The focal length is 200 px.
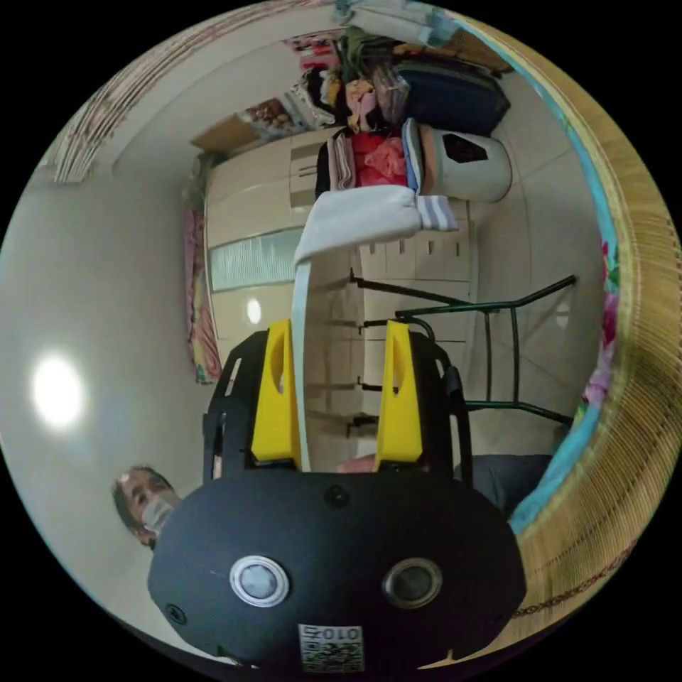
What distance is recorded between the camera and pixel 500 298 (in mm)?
868

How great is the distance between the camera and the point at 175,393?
6.054 ft

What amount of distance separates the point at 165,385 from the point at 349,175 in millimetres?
2599

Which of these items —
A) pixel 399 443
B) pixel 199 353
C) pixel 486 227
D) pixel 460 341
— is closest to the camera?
pixel 399 443

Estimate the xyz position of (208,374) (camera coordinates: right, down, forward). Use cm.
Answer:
(-158.3, 31.6, 204.3)

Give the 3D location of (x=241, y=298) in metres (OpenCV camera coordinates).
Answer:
(-0.917, -0.447, 1.662)

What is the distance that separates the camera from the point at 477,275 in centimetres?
112.3

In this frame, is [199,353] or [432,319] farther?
[199,353]

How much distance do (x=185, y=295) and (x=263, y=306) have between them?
1.153 meters

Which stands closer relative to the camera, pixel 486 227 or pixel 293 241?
pixel 486 227

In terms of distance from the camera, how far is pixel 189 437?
2.036 m

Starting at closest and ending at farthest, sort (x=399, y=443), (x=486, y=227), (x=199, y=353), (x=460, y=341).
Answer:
(x=399, y=443), (x=486, y=227), (x=460, y=341), (x=199, y=353)

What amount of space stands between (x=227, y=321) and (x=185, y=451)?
1.910 m

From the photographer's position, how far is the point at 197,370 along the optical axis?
206.9 centimetres

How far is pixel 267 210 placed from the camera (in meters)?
1.310

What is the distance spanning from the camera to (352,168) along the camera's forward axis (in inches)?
31.77

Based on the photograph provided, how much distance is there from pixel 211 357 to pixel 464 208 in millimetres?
2697

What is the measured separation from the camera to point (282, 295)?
5.263 feet

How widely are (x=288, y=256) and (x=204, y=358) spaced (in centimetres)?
153.0

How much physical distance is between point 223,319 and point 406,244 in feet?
5.733

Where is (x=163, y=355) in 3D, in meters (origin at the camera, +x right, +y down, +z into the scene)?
(-1.958, 0.089, 1.653)

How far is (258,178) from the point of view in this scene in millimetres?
1220
